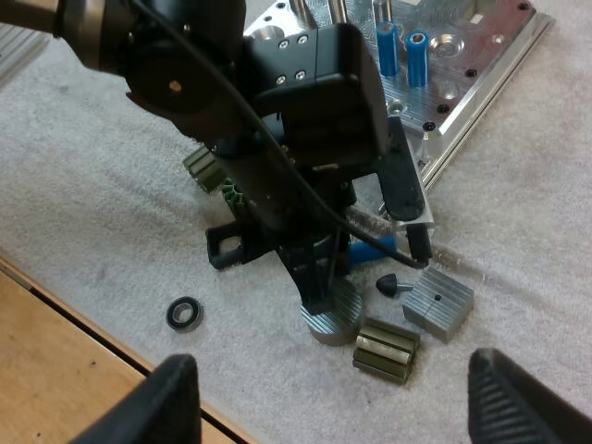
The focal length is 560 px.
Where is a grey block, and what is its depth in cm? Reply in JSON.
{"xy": [438, 302], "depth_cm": 43.3}
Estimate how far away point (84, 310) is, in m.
0.521
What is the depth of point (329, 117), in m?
0.282
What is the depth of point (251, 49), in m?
0.286
